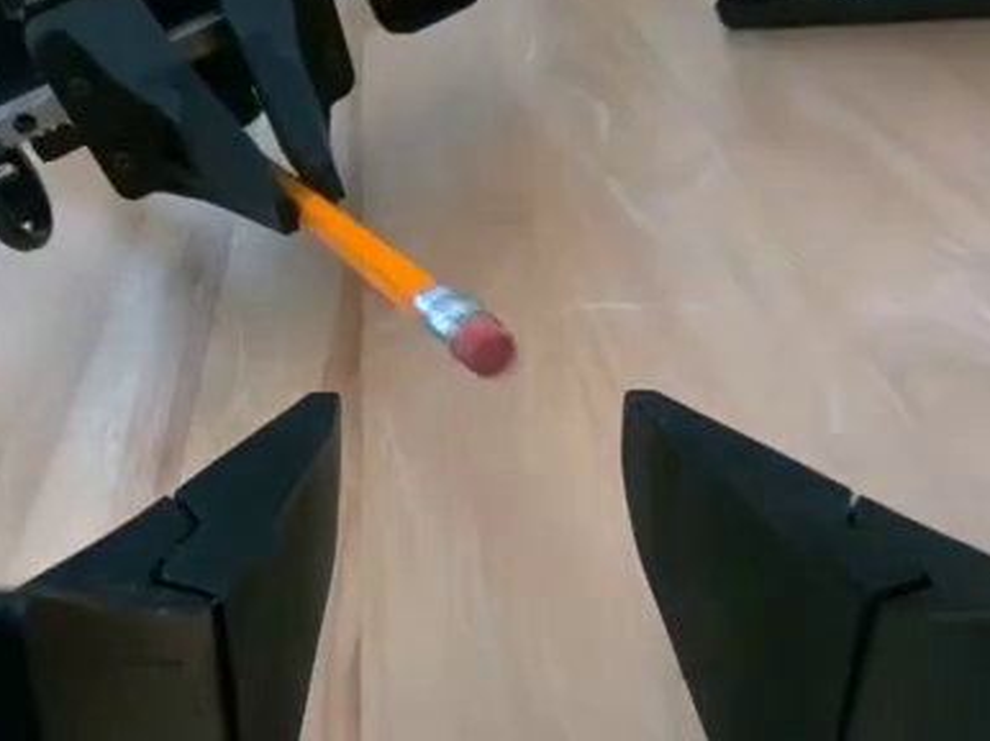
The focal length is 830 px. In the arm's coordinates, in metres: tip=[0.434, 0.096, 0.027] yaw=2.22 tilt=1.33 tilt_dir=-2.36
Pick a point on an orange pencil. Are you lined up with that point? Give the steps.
Orange pencil: pixel (460, 321)
Spot straight below the gripper: (577, 576)
Error right in the picture ~ 0.002 m
Error up in the picture ~ 0.010 m
Picture right, in the arm's axes = (cos(yaw), sin(yaw)) = (cos(2.22), sin(2.22)) = (-0.605, 0.797)
Picture up, in the arm's axes = (-sin(yaw), cos(yaw)) = (-0.797, -0.605)
Move = error right * picture right + error up * picture up = 0.002 * (-0.605, 0.797) + 0.010 * (-0.797, -0.605) = (-0.009, -0.004) m
New position = tip + move = (0.434, 0.096) + (-0.009, -0.004) = (0.425, 0.092) m
Length of the move = sqrt((-0.009)**2 + (-0.004)**2) = 0.010 m
Lined up (within 0.02 m)? 0.010 < 0.02, so yes
